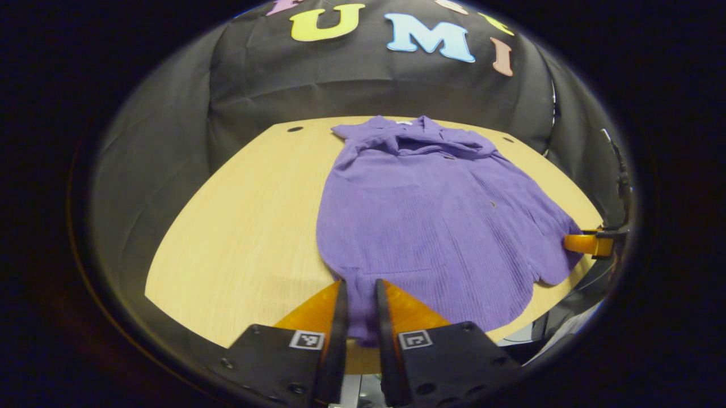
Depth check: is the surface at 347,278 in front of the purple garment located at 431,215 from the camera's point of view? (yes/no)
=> Yes
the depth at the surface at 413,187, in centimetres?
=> 26.8 centimetres
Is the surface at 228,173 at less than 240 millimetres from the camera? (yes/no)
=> No
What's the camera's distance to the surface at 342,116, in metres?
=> 0.690 metres
